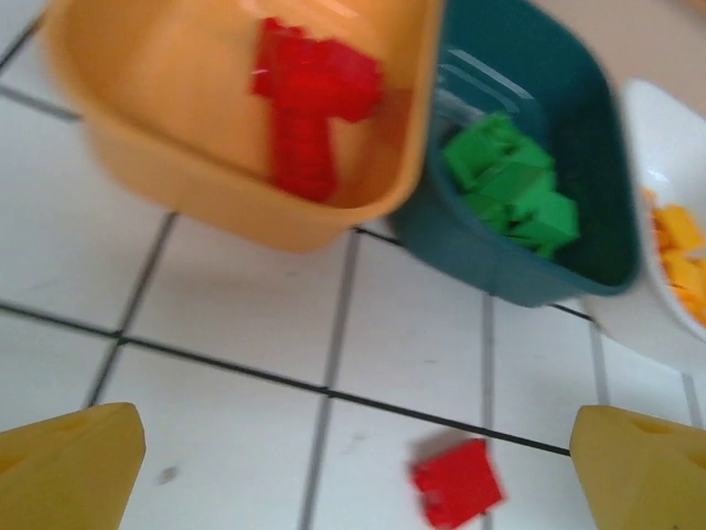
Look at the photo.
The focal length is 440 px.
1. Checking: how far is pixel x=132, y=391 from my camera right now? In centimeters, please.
Looks like 18.4 centimeters.
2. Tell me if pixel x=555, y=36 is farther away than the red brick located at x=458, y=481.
Yes.
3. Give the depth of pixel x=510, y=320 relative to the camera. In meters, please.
I'd estimate 0.290 meters.
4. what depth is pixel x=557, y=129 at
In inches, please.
Its depth is about 15.1 inches.
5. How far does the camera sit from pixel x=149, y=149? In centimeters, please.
Somewhere near 16.1 centimeters.
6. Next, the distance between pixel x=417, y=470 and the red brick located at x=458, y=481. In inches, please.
My estimate is 0.8 inches.
